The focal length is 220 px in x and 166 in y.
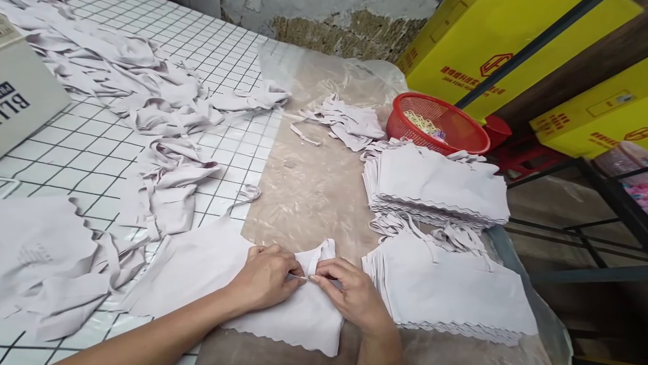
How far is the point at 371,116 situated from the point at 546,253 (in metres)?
2.347

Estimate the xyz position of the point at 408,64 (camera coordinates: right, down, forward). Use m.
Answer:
(0.483, -0.904, 1.549)

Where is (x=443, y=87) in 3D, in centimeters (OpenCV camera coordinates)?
(68.3, -71.2, 151.6)

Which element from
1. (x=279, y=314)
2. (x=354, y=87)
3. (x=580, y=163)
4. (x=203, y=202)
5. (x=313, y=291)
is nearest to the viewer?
(x=279, y=314)

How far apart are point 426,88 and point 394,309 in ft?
5.484

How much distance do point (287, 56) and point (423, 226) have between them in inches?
32.79

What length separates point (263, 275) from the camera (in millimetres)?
243

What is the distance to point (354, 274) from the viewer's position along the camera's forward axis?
0.916 feet

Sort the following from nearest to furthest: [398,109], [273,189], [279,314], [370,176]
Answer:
[279,314]
[273,189]
[370,176]
[398,109]

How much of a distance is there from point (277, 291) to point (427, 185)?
389 millimetres

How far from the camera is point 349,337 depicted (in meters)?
0.282

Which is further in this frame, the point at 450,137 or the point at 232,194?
the point at 450,137

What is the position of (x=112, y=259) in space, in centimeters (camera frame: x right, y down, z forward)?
(-27.0, 12.9, 23.6)

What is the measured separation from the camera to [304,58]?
819 mm

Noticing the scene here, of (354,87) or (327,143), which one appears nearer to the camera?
(327,143)

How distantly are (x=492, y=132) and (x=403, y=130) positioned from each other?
167.0 cm

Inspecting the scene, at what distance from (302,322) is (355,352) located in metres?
0.096

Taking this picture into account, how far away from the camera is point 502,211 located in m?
0.513

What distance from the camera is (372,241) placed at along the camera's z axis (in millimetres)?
420

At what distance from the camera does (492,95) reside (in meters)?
1.529

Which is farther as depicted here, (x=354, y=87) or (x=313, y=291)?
(x=354, y=87)

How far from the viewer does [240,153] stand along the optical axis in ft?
1.502

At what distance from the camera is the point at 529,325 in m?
0.376
